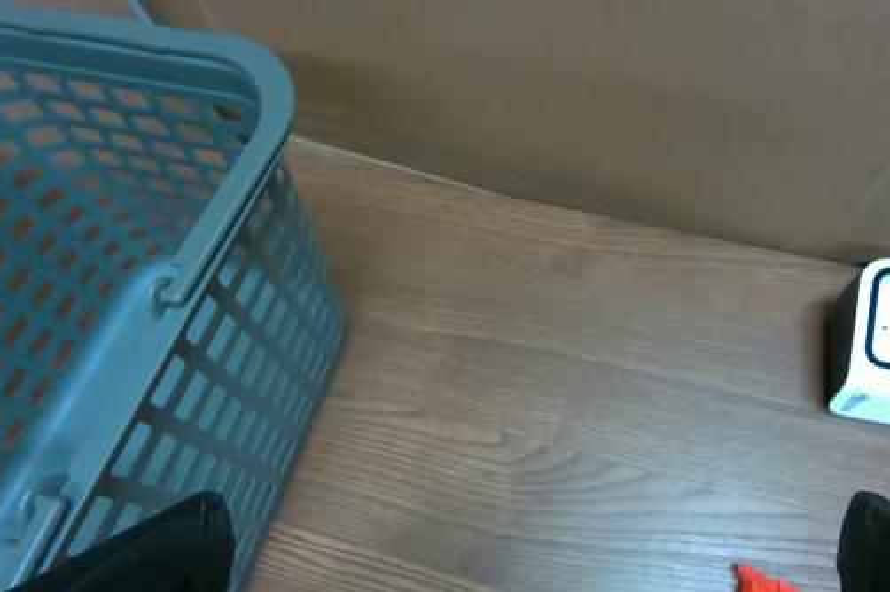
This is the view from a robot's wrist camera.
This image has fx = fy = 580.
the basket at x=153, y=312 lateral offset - 17.5 cm left
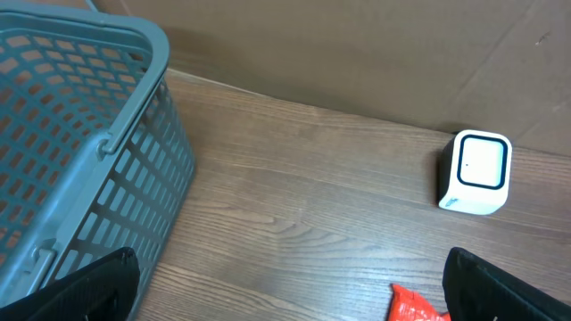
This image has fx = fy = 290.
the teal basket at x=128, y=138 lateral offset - 15.8 cm left
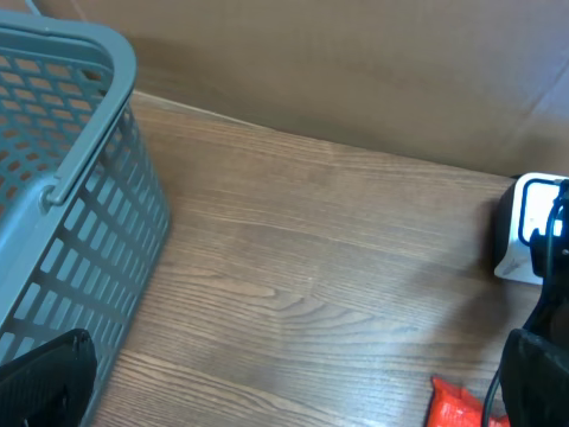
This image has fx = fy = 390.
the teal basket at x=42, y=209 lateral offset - 18.4 cm left
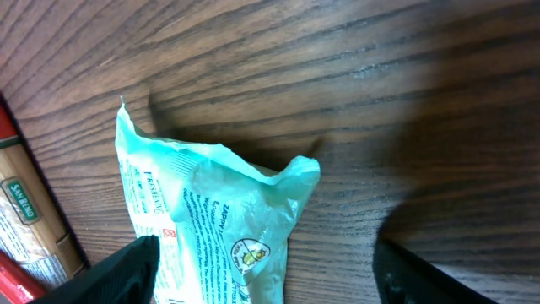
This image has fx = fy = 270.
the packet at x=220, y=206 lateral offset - 1.4 cm left
